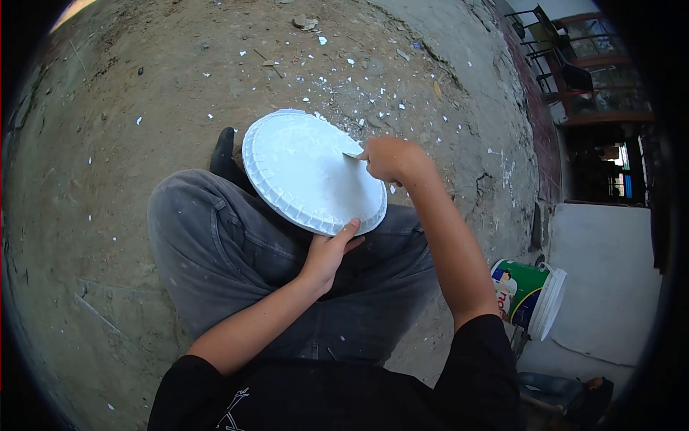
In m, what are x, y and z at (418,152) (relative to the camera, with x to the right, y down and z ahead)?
(0.110, -0.083, 0.259)

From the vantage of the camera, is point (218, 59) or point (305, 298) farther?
point (218, 59)

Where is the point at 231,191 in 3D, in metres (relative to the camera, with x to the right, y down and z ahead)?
(-0.150, -0.039, 0.306)

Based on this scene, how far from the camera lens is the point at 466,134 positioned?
68.7 cm

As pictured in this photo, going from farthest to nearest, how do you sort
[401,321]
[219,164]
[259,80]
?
[259,80], [401,321], [219,164]

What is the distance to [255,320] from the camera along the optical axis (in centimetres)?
27.0

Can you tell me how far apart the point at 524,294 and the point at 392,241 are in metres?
0.727

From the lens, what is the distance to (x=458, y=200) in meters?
0.667

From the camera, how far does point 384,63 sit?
56.6 cm

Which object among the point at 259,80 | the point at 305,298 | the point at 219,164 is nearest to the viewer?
the point at 305,298

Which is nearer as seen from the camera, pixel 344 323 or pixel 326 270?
pixel 326 270

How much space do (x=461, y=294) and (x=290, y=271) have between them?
10.88 inches

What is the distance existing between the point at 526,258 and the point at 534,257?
262 millimetres

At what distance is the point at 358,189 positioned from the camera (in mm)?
419

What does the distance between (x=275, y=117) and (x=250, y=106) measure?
0.102 meters

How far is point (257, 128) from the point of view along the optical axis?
0.368 metres

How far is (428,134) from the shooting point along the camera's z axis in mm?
641

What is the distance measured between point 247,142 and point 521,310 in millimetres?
1058

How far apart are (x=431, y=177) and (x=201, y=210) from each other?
295mm

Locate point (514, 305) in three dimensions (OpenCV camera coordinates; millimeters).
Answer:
(744, 358, 616)

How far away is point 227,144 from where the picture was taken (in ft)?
1.179

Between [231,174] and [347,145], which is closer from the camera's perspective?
[231,174]

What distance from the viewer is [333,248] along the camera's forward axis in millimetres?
315
